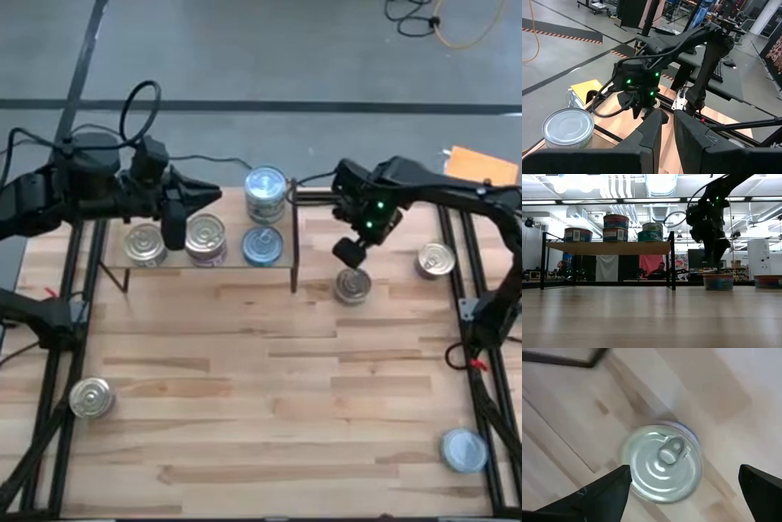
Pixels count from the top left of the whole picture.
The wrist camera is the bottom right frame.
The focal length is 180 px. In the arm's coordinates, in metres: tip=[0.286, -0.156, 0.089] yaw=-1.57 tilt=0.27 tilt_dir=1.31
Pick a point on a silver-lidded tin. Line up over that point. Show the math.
Silver-lidded tin: at (663, 462)
Where the gripper would land: (703, 436)
Offset right in the picture ≈ -0.046 m
Offset up in the picture ≈ -0.034 m
Picture right, in the arm's axes = (cos(yaw), sin(yaw)) = (cos(-1.57), sin(-1.57)) = (0.001, -1.000)
Picture up, in the arm's axes = (-sin(yaw), cos(yaw)) = (1.000, 0.001)
Move = offset right · picture right + offset up · picture up = -0.046 · (0.001, -1.000) + (-0.034) · (1.000, 0.001) = (-0.034, 0.046) m
Target = tip + move = (0.286, -0.156) + (-0.034, 0.046) = (0.252, -0.110) m
Distance to move = √((-0.034)² + 0.046²) = 0.057 m
Lined up already (within 0.02 m)? 0.057 ≥ 0.02, so no
